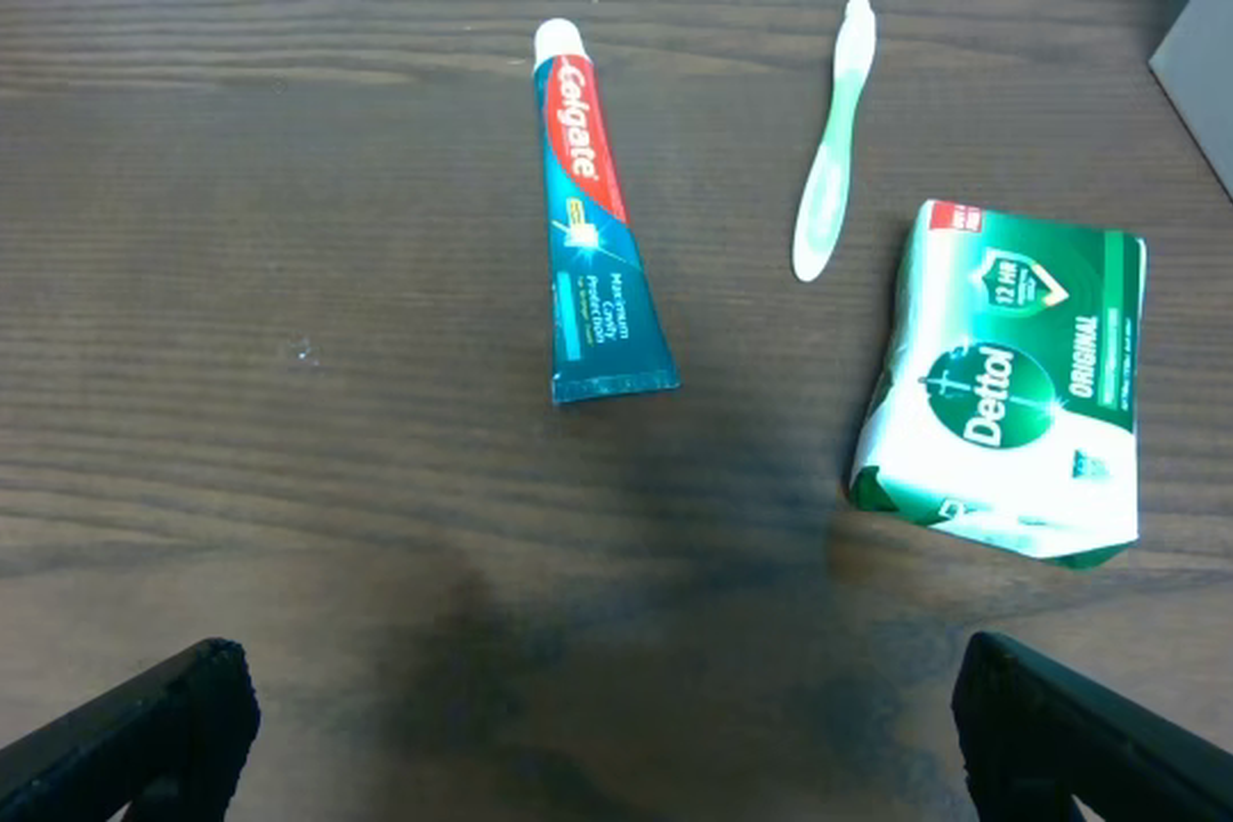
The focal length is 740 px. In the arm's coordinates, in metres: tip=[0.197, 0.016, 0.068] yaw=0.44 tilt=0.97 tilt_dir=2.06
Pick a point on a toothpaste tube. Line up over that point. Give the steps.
Toothpaste tube: at (613, 355)
Spot straight below the gripper: (604, 740)
Gap right in the image ≈ 0.002 m
Gap up in the image ≈ 0.096 m
Image right, in the arm's axes = (cos(yaw), sin(yaw)) = (cos(0.44), sin(0.44)) = (0.905, 0.426)
Image up, in the arm's axes = (-sin(yaw), cos(yaw)) = (-0.426, 0.905)
Move = gap right × image right + gap up × image up = 0.002 × (0.905, 0.426) + 0.096 × (-0.426, 0.905) = (-0.039, 0.088) m
Goal = tip + move = (0.197, 0.016) + (-0.039, 0.088) = (0.158, 0.104) m
Distance to move = √((-0.039)² + 0.088²) = 0.096 m
Lined up before the move (within 0.02 m)? 0.096 ≥ 0.02, so no
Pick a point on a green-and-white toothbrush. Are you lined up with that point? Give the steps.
Green-and-white toothbrush: at (825, 192)
Spot straight below the gripper: (604, 740)
Gap right in the image ≈ 0.068 m
Gap up in the image ≈ 0.155 m
Image right, in the arm's axes = (cos(yaw), sin(yaw)) = (cos(0.44), sin(0.44)) = (0.905, 0.426)
Image up, in the arm's axes = (-sin(yaw), cos(yaw)) = (-0.426, 0.905)
Move = gap right × image right + gap up × image up = 0.068 × (0.905, 0.426) + 0.155 × (-0.426, 0.905) = (-0.004, 0.169) m
Goal = tip + move = (0.197, 0.016) + (-0.004, 0.169) = (0.193, 0.185) m
Distance to move = √((-0.004)² + 0.169²) = 0.169 m
Lined up (within 0.02 m)? 0.169 ≥ 0.02, so no
